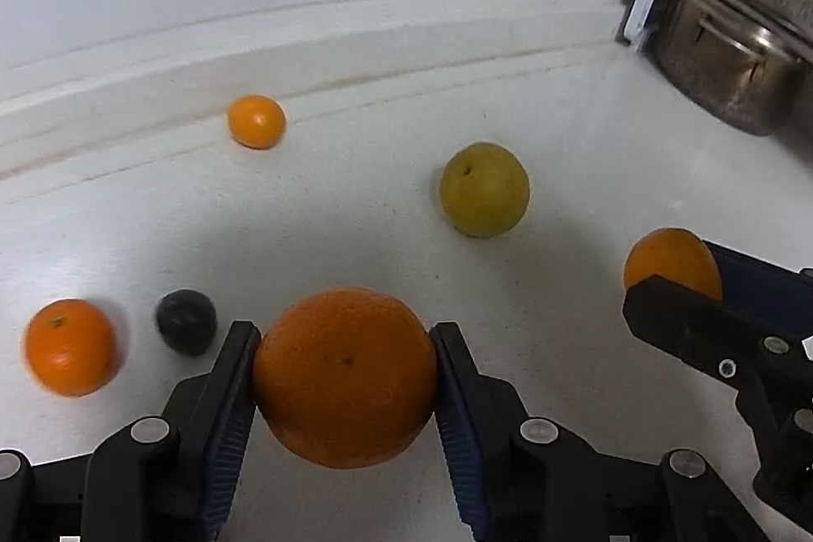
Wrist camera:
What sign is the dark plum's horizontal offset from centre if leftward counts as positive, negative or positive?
Positive
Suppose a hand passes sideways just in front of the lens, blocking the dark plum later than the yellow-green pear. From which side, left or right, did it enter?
Right
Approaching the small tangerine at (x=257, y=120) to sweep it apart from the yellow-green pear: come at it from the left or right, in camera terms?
Right
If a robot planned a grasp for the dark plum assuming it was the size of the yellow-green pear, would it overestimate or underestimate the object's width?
Overestimate
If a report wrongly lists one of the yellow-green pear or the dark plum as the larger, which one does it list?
The dark plum
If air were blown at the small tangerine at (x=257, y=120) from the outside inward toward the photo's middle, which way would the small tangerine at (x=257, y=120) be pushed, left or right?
Right
